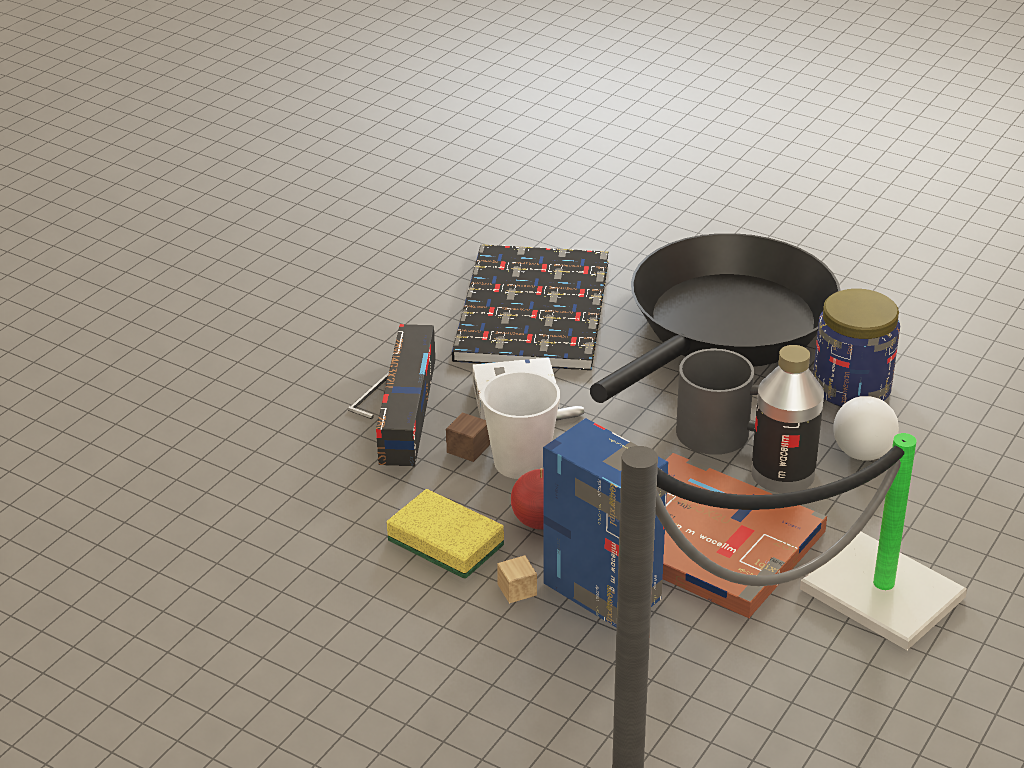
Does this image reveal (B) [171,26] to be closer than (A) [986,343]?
No

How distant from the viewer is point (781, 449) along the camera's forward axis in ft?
5.88

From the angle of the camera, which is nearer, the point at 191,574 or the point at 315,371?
the point at 191,574

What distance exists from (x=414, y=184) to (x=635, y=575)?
3.717 feet

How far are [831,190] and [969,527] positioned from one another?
67.4 centimetres

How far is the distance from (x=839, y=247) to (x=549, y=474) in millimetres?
730

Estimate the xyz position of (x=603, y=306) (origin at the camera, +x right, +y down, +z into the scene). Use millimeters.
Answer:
(108, -91, 2109)

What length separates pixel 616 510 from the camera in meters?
1.59

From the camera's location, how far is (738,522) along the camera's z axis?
175.6 centimetres

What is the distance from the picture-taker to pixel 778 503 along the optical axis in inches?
56.88

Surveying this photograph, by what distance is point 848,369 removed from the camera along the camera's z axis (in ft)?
6.25

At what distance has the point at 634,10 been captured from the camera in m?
2.79

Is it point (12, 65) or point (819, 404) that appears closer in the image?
point (819, 404)

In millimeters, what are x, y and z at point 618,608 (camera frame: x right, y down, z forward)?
(80, 169, 1344)

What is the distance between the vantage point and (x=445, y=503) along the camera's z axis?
1.78 metres

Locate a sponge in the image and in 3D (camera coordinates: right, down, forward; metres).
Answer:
(445,533), at (-0.065, 0.145, 1.741)

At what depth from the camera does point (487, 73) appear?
102.87 inches

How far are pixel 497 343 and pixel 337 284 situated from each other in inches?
9.66
